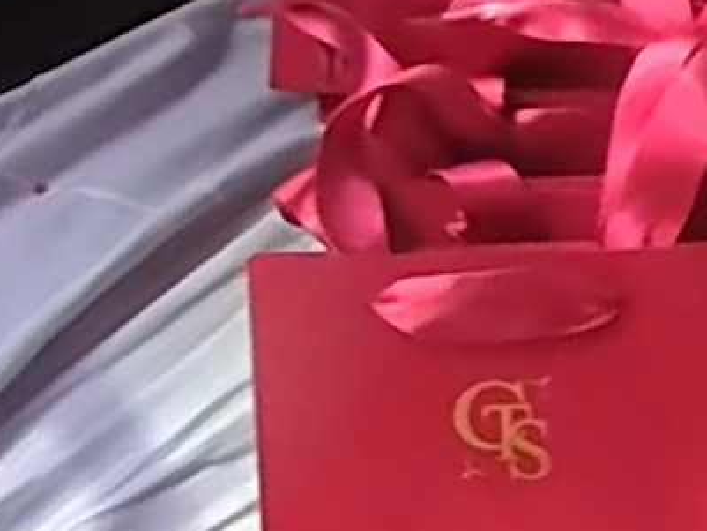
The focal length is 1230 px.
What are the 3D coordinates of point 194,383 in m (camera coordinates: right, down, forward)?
(-0.055, 0.042, 0.454)

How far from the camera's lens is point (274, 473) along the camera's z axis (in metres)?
0.353

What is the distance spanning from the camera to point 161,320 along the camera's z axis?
18.43 inches

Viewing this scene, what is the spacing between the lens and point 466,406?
0.346m

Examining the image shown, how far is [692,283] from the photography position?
13.06 inches

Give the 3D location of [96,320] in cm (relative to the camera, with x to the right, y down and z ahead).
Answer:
(-9.1, 2.0, 46.2)

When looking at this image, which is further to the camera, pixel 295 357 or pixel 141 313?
pixel 141 313

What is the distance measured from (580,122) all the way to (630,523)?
122mm

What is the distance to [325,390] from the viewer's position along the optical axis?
1.143 feet

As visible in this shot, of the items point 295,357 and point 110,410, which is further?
point 110,410

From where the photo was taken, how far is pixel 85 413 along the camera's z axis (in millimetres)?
445

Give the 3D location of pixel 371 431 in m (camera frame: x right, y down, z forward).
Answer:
(0.006, 0.047, 0.350)

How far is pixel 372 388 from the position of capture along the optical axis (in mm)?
347

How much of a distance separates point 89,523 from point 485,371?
150 mm

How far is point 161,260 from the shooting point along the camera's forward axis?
47.5cm

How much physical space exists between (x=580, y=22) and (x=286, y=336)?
0.410 ft

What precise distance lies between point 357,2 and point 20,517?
0.659 feet

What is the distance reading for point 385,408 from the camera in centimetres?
34.8

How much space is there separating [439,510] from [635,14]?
160 mm

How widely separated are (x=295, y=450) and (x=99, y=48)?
263mm

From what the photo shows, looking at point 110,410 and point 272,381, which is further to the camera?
point 110,410
